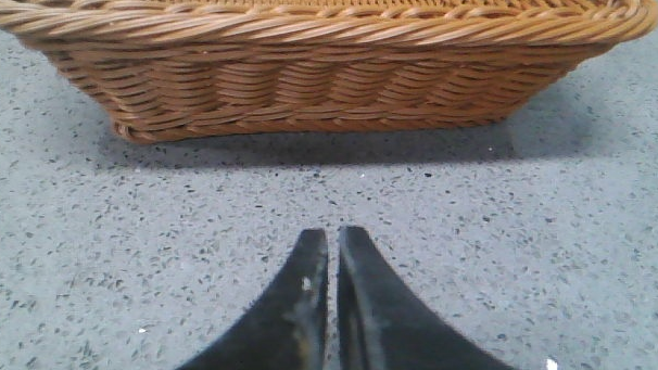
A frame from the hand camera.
gripper-frame up/down to the brown wicker basket at <309, 80>: 2.5 cm up
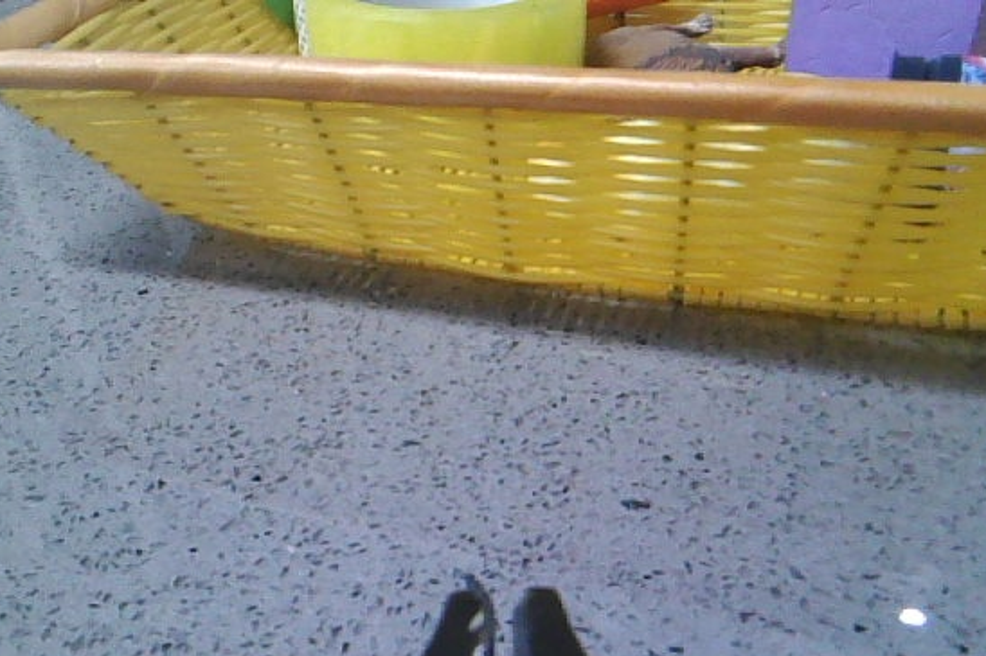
gripper-frame up/down to the purple block: 8.6 cm up
